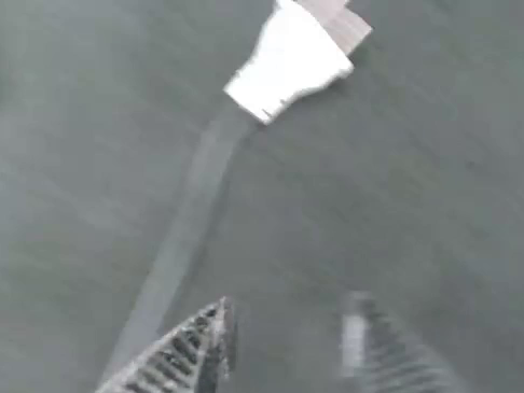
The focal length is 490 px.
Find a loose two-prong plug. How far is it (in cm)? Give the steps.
Position in the image: (290, 54)
Edges: (259, 34), (335, 80)
Size in the image = √((335 − 259)² + (80 − 34)²) = 89 px
Real size ≈ 3.4 cm
Distance from the camera = focal length × real size / size in the image = 490 × 3.4 / 89 = 18.7 cm
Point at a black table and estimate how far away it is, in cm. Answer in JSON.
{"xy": [458, 162], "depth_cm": 18.4}
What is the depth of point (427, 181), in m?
0.184
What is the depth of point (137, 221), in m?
0.187
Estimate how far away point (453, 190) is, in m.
0.184
